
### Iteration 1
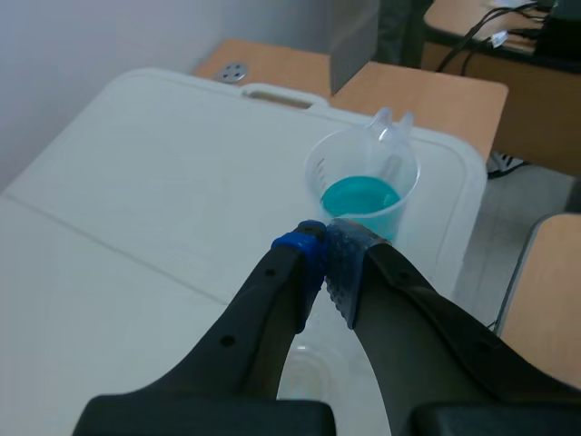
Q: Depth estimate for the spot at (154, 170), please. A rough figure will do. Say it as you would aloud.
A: Four hundred fifty-two millimetres.
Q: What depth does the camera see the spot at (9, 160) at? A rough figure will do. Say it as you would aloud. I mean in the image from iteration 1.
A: Five hundred eighty-nine millimetres.

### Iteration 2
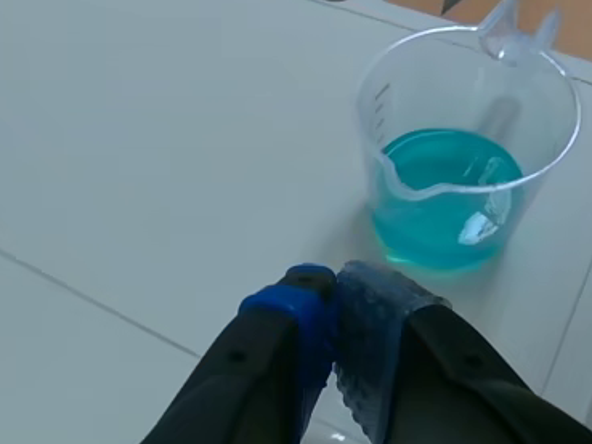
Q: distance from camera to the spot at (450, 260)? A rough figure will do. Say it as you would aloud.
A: Three hundred twenty-three millimetres.
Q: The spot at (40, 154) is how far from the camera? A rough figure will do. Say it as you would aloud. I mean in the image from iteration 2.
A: Three hundred ninety-six millimetres.
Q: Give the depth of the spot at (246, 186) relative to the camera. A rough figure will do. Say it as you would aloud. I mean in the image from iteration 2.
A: Three hundred seventy-three millimetres.
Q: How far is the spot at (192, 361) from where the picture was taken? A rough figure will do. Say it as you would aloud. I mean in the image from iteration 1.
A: Sixty-four millimetres.
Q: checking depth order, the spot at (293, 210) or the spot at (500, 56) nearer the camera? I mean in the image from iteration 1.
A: The spot at (293, 210).
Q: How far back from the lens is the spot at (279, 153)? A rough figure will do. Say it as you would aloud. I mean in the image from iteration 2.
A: Three hundred eighty-five millimetres.
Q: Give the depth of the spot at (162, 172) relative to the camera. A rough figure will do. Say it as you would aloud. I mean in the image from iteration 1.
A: Four hundred forty-eight millimetres.
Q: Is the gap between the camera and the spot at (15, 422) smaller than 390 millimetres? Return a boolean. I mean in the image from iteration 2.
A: True
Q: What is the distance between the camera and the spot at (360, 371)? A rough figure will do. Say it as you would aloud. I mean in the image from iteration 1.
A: Two hundred ninety-six millimetres.
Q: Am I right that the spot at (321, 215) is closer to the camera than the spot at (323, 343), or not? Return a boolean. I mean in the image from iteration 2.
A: False
